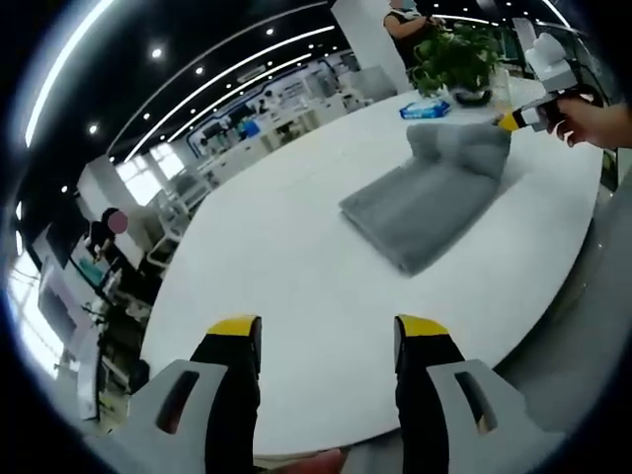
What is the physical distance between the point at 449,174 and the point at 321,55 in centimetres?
613.0

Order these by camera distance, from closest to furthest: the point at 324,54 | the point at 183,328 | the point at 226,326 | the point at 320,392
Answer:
the point at 226,326 → the point at 320,392 → the point at 183,328 → the point at 324,54

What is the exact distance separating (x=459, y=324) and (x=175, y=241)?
1918mm

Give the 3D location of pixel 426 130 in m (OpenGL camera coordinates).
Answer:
(0.193, 0.191, -0.330)

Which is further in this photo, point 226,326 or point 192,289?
point 192,289

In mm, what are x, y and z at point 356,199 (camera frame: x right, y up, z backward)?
(58, 57, -369)

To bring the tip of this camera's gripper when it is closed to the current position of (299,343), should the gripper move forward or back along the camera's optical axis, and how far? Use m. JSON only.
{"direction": "forward", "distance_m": 0.091}

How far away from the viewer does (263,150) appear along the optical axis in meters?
2.40

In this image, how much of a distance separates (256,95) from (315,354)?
603.9cm

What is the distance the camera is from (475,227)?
0.22 m

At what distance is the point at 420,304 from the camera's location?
19.0cm

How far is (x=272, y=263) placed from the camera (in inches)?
13.82

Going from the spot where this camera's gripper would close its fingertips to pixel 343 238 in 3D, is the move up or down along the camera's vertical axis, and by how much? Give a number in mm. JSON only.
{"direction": "up", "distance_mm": 41}

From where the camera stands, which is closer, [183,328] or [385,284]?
[385,284]

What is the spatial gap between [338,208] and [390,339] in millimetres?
259

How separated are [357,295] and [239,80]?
6271 mm

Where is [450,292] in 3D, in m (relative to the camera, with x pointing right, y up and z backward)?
(0.130, -0.063, -0.181)

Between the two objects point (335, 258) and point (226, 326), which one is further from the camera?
point (335, 258)

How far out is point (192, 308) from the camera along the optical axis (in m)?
0.35

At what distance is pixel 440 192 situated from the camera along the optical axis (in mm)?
289

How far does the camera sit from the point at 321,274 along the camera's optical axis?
285 mm

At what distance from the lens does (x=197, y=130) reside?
4568 millimetres

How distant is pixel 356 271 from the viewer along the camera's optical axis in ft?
0.86

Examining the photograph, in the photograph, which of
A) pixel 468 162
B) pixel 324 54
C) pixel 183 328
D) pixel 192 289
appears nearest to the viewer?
pixel 468 162

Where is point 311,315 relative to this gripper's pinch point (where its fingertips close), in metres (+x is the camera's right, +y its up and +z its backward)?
(-0.013, -0.050, -0.115)

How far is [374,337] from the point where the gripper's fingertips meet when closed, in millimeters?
98

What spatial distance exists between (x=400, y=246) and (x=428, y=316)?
0.335 ft
